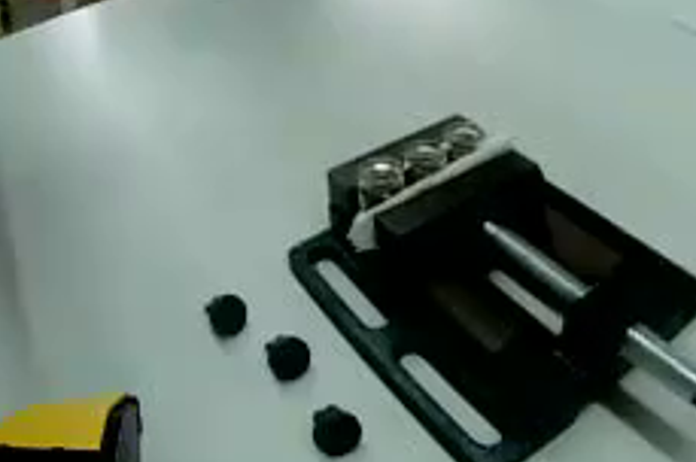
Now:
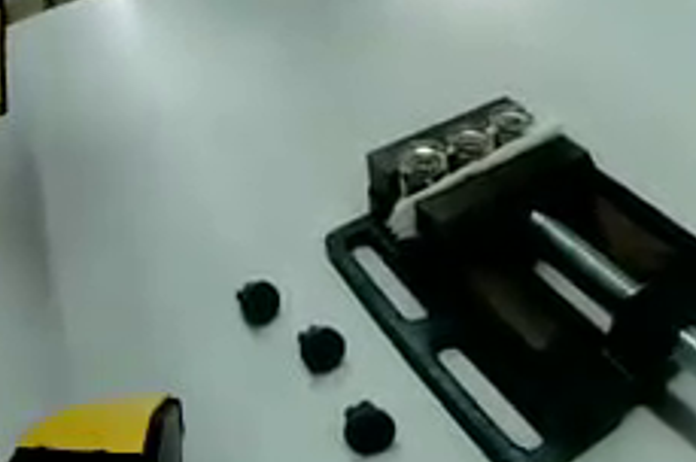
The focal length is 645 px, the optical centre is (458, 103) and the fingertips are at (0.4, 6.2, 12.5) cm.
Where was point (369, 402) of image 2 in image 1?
[335, 406]
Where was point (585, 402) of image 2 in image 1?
[541, 401]
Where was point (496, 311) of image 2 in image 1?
[455, 317]
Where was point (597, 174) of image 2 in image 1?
[546, 186]
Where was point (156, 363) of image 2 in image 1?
[124, 373]
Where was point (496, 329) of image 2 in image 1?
[455, 334]
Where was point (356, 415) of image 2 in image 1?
[323, 419]
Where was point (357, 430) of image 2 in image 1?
[324, 433]
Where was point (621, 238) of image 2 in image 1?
[571, 245]
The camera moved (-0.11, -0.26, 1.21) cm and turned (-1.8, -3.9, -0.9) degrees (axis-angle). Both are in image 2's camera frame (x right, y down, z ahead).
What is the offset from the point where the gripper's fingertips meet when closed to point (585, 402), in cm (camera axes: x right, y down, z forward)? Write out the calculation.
Same point in image 1: (541, 401)
Lens distortion: too large to triangulate
Depth by eye ≈ 20.0 cm
Right of the camera ≈ 4.3 cm
Down from the camera ≈ 10.2 cm
Offset = (right, down, depth) - fingertips = (4.3, 10.2, 20.0) - (0.4, 6.2, 12.5) = (3.9, 4.0, 7.5) cm
If I closed now, would that point be between the fingertips? no
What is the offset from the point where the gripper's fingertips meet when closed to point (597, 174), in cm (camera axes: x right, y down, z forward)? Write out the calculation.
Same point in image 1: (546, 186)
Lens distortion: small
Without the rotation = (546, 186) rotated by (1.8, 3.9, 0.9) degrees = (590, 168)
Disparity in x = 590 - 597 = -7 px, too small to triangulate
Depth by eye ≈ 32.7 cm
Right of the camera = (x - centre x) · depth / focal length = (597 - 458) · 32.7 / 645 = 7.0 cm
Down from the camera = (y - centre y) · depth / focal length = (174 - 103) · 32.7 / 645 = 3.6 cm
Offset = (right, down, depth) - fingertips = (7.0, 3.6, 32.7) - (0.4, 6.2, 12.5) = (6.6, -2.6, 20.2) cm
If I closed now, would that point be between the fingertips? no
